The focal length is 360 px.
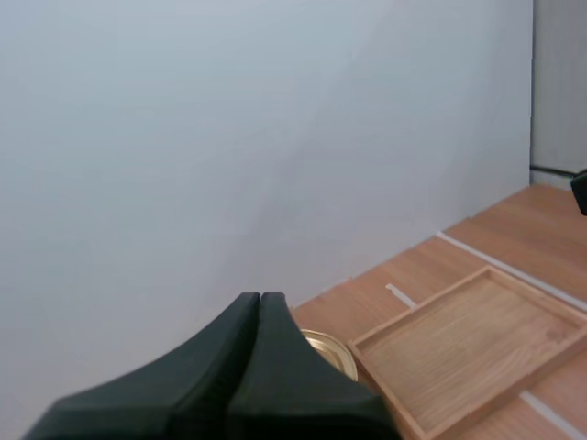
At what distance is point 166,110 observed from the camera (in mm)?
433

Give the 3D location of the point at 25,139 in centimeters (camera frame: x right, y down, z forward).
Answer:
(-29.7, -8.2, 38.7)

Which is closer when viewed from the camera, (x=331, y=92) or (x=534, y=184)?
(x=331, y=92)

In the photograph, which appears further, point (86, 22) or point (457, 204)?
point (457, 204)

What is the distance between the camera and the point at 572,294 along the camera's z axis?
48.8 centimetres

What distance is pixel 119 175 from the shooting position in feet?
1.433

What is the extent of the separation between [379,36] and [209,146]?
29.0 centimetres

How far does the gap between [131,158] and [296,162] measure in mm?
221

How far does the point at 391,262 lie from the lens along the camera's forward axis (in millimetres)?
658

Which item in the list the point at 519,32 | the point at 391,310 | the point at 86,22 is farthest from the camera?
the point at 519,32

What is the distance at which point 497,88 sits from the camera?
63.5 cm

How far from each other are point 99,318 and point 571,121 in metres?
0.857

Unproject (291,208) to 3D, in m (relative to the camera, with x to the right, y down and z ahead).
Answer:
(-0.010, -0.010, 0.551)

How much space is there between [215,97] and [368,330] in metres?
0.390

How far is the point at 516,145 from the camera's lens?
2.312 ft

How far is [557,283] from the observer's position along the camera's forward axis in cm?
51.2

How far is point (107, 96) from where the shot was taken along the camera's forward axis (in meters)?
0.403

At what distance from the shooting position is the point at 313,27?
47.0 cm

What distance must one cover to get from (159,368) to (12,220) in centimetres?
45.4

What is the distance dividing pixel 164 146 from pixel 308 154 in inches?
7.90

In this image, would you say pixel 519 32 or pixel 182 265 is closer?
pixel 182 265

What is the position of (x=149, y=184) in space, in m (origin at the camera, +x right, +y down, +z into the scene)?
(-0.189, -0.039, 0.455)

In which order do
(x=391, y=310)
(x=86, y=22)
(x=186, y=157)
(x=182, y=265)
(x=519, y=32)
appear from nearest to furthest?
(x=86, y=22) < (x=186, y=157) < (x=182, y=265) < (x=391, y=310) < (x=519, y=32)
